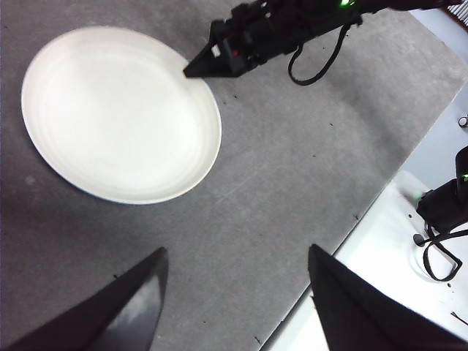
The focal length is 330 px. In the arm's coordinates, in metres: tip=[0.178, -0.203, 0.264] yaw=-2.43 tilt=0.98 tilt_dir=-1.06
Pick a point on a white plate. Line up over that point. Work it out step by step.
White plate: at (117, 117)
Spot straight below the gripper: (168, 345)
Offset right in the picture ≈ -0.091 m
Offset up in the picture ≈ 0.234 m
Picture right, in the arm's axes = (cos(yaw), sin(yaw)) = (cos(-2.43), sin(-2.43)) = (-0.757, -0.653)
Picture up, in the arm's axes = (-sin(yaw), cos(yaw)) = (0.653, -0.757)
Move = offset right * picture right + offset up * picture up = -0.091 * (-0.757, -0.653) + 0.234 * (0.653, -0.757) = (0.222, -0.118) m
New position = tip + move = (0.178, -0.203) + (0.222, -0.118) = (0.400, -0.321) m
Distance to move = sqrt(0.222^2 + (-0.118)^2) = 0.251 m
Lined up already (within 0.02 m)? 0.251 >= 0.02, so no
